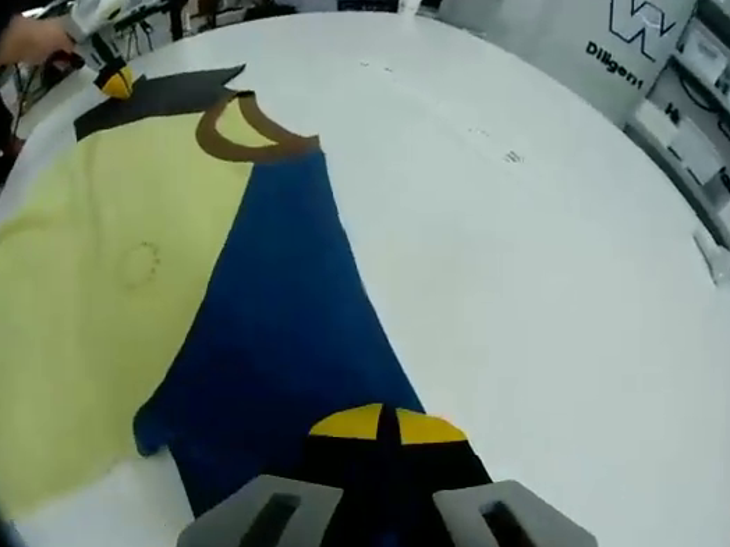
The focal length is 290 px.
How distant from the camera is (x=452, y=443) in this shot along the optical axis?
0.079m

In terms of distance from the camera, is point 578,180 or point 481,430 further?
point 578,180

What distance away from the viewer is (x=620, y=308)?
0.559ft

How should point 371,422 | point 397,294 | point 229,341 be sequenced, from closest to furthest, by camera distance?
point 371,422 < point 229,341 < point 397,294

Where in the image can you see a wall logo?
[638, 22]

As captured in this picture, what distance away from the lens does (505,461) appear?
0.112 meters

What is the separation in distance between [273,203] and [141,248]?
0.293 feet

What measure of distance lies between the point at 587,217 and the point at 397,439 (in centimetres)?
26.5

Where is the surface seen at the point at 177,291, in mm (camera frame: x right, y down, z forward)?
(-98, 9, 131)

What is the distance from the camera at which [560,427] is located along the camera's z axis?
0.399ft

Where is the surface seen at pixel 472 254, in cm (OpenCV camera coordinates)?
(6.6, -1.2, 17.4)

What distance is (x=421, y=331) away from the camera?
0.144 meters

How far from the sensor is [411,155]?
8.55 inches

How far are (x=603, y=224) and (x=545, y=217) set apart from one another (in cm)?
9.2

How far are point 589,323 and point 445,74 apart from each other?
0.373 meters

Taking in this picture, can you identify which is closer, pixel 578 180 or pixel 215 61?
pixel 578 180

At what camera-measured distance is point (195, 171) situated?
17.7cm

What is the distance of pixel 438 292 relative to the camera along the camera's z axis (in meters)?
0.157
